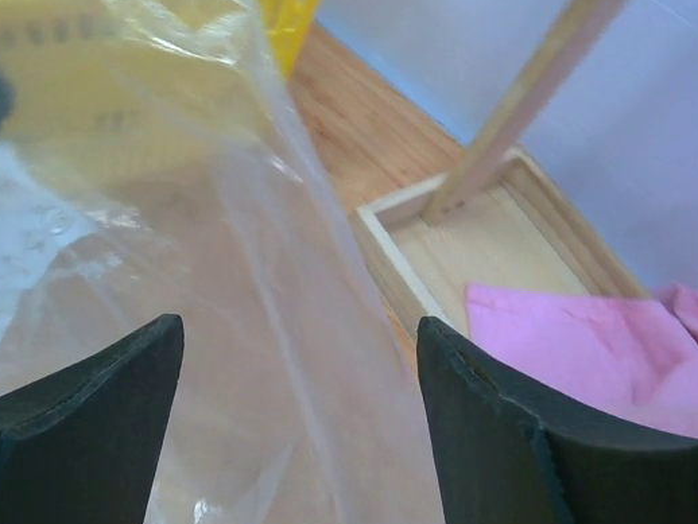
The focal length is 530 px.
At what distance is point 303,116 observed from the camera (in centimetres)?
61.2

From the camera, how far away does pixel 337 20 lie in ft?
2.32

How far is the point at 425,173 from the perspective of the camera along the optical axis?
24.36 inches

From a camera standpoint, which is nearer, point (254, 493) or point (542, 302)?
point (254, 493)

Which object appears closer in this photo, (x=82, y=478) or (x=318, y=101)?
(x=82, y=478)

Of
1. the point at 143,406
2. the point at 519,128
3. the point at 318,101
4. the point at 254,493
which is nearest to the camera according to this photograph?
the point at 143,406

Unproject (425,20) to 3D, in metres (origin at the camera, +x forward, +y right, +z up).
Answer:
(0.624, 0.090, 0.287)

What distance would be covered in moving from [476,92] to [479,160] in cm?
19.0

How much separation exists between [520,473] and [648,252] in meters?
0.62

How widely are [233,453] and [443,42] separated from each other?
19.95 inches

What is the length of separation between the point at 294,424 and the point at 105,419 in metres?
0.36

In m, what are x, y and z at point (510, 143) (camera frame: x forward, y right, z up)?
(0.485, 0.146, 0.108)

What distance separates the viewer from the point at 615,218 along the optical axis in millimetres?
611

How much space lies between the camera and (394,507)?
1.395 feet

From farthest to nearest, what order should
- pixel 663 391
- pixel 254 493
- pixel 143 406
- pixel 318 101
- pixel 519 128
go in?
1. pixel 318 101
2. pixel 663 391
3. pixel 519 128
4. pixel 254 493
5. pixel 143 406

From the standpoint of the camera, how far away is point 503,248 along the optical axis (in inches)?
23.05

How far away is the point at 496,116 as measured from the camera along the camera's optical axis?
0.45m

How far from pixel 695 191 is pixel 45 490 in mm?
613

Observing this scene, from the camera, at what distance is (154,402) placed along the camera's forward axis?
4.82 inches

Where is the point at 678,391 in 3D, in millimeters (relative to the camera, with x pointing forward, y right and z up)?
(493, 302, -119)

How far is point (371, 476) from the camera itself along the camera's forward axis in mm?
432

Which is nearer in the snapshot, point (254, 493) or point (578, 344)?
point (254, 493)

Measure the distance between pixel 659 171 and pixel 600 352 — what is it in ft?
0.64
